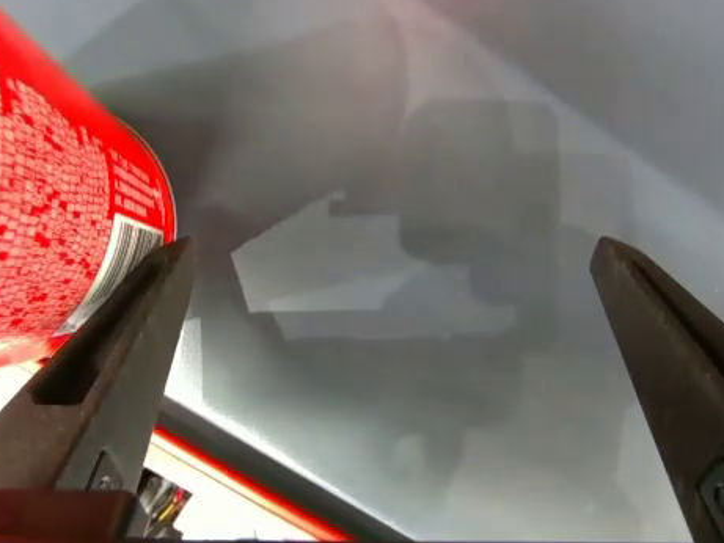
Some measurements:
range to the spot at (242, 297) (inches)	5.6
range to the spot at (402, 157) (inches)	6.0
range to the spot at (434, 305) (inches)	6.0
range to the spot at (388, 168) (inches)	6.0
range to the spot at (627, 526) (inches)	6.2
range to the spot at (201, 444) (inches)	5.5
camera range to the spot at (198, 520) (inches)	5.5
